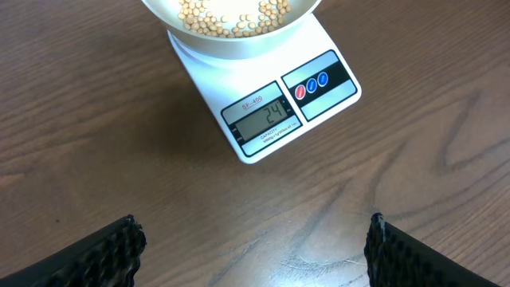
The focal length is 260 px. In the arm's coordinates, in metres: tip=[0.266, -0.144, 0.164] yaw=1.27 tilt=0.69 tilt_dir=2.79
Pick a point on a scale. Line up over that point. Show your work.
Scale: pixel (273, 92)
Spot straight below the gripper: (248, 216)
Error right in the picture ≈ 0.024 m
Error up in the picture ≈ 0.124 m
Picture right, in the arm's axes = (cos(yaw), sin(yaw)) = (cos(1.27), sin(1.27)) = (0.296, 0.955)
Picture up, in the arm's axes = (-sin(yaw), cos(yaw)) = (-0.955, 0.296)
Move = error right * picture right + error up * picture up = 0.024 * (0.296, 0.955) + 0.124 * (-0.955, 0.296) = (-0.111, 0.060) m
Target = tip + move = (0.266, -0.144) + (-0.111, 0.060) = (0.155, -0.084) m
Distance to move = sqrt((-0.111)^2 + 0.060^2) = 0.126 m
Already lined up (within 0.02 m)? 0.126 >= 0.02, so no
